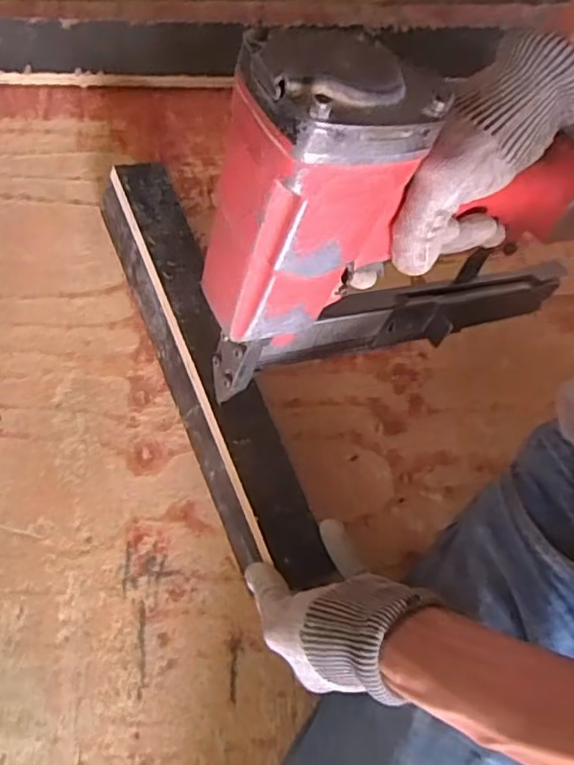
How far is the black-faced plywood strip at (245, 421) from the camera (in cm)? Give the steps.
Opposite edges: (119, 164), (295, 590)
Physical size ≈ 38.2 cm
Apparent size = √((295 - 119)² + (590 - 164)²) = 461 px
Focal length ≈ 610 px
Distance = focal length × physical size / apparent size = 610 × 38.2 / 461 = 50.5 cm
